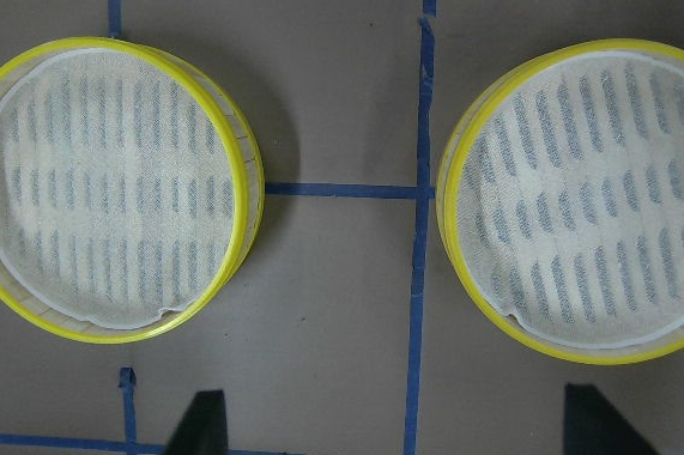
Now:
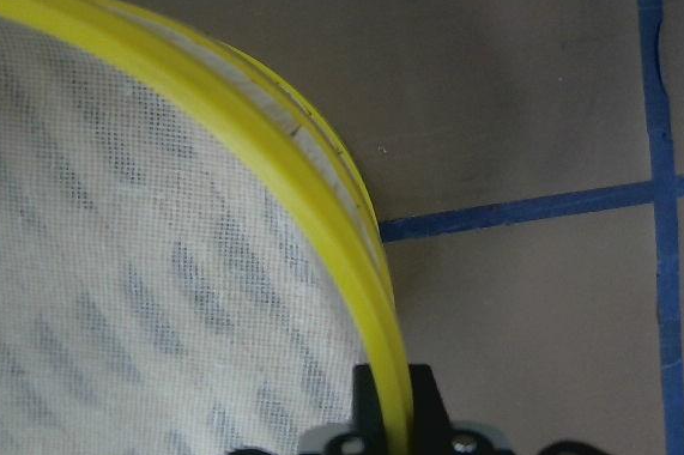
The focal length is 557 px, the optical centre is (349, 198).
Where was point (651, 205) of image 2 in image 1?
[414, 200]
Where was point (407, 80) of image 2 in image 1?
[293, 107]
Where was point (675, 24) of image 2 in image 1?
[437, 105]
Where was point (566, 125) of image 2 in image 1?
[373, 147]
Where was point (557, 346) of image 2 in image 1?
[354, 272]
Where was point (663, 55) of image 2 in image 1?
[429, 120]
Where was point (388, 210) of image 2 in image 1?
[273, 176]
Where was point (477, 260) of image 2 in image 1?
[316, 213]
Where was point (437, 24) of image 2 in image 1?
[313, 81]
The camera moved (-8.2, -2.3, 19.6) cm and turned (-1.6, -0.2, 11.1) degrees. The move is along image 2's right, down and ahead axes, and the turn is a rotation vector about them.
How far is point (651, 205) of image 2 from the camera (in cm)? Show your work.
Match in image 1: (414, 200)
Lens distortion: small
Without the rotation = (414, 200) rotated by (1.6, 0.2, -11.1) degrees = (414, 172)
Disparity in x = 414 − 651 = -237 px
Pixels from centre = 414 − 349 = 65 px
Depth = (focal length × move right − pixels from centre × move ahead) / disparity = (557 × (-8.2) − 65 × 19.6) / (-237) = (-4567.4 − 1274) / (-237) = -5841.4 / (-237) = 24.6 cm
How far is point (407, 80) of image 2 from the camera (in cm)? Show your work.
Match in image 1: (293, 107)
Lens distortion: small
Without the rotation = (293, 107) rotated by (1.6, 0.2, -11.1) degrees = (277, 103)
Disparity in x = 277 − 407 = -130 px
Pixels from centre = 277 − 349 = -72 px
Depth = (focal length × move right − pixels from centre × move ahead) / disparity = (557 × (-8.2) − (-72) × 19.6) / (-130) = (-4567.4 − (-1411.2)) / (-130) = -3156.2 / (-130) = 24.3 cm
